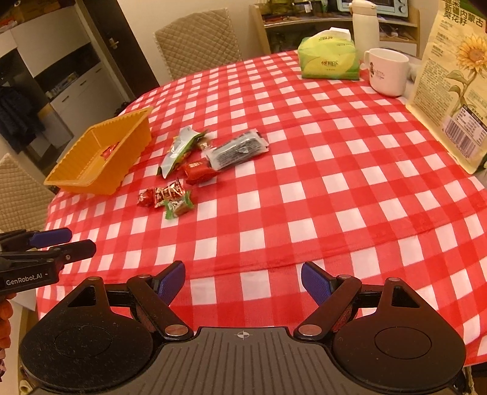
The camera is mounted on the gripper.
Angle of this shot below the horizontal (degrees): 49
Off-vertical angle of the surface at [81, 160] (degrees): 18
